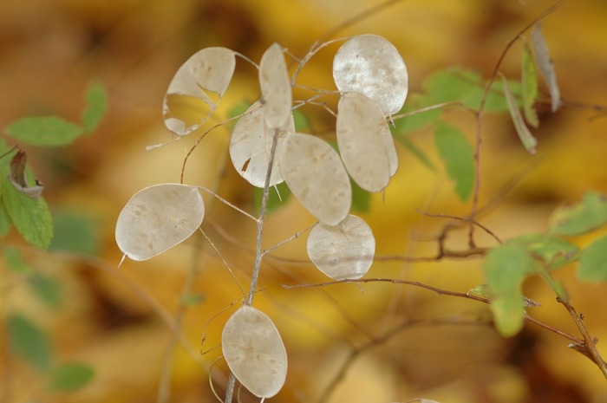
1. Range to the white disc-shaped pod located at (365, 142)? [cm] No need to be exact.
Maybe 41 cm.
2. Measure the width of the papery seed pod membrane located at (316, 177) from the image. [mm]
Close to 22 mm.
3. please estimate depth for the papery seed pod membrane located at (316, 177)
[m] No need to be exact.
It's about 0.41 m away.
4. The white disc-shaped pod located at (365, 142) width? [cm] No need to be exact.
Just about 2 cm.
